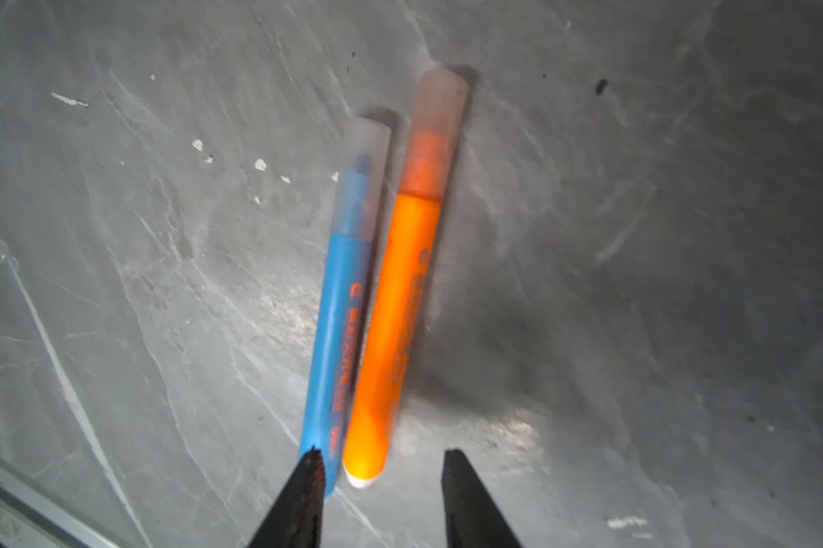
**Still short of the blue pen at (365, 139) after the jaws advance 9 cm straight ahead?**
No.

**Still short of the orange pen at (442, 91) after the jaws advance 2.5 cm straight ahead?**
Yes.

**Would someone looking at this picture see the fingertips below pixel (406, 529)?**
No.

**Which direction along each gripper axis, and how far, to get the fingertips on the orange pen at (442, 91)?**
The gripper should go 0.022 m right, 0.083 m up and 0.062 m forward.

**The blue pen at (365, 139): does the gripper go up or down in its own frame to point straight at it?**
In gripper coordinates, the vertical direction toward the blue pen at (365, 139) is up.

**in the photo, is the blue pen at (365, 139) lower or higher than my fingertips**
In the photo, the blue pen at (365, 139) appears higher than the fingertips.

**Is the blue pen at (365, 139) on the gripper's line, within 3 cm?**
No.

